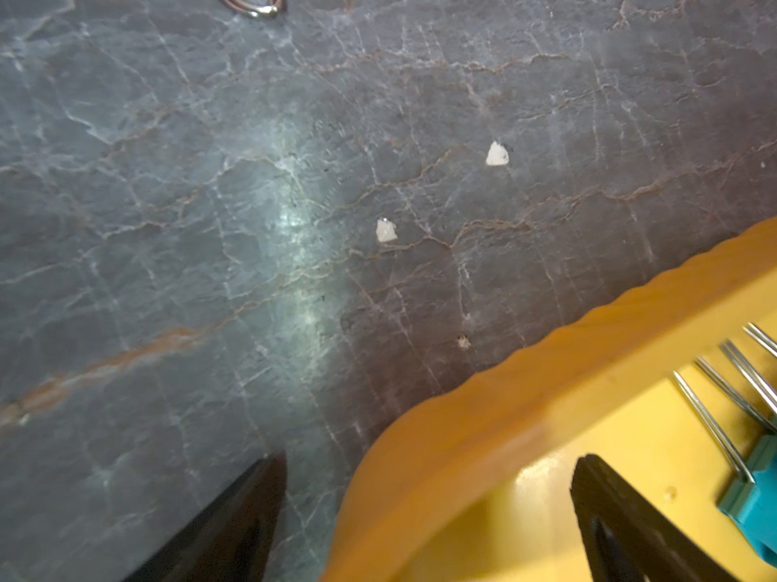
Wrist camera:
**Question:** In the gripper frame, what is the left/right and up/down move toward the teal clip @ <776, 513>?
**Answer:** Right 129 millimeters and down 38 millimeters.

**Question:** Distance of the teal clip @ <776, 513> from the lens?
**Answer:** 122 millimeters.

